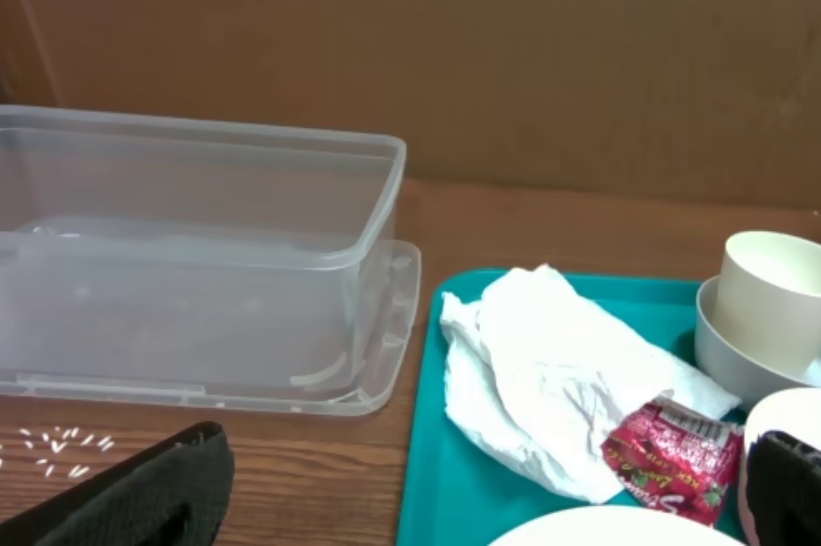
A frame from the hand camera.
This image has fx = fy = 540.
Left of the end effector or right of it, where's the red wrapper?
right
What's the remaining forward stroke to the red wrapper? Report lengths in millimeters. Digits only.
123
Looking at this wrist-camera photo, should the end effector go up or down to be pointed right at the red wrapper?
down
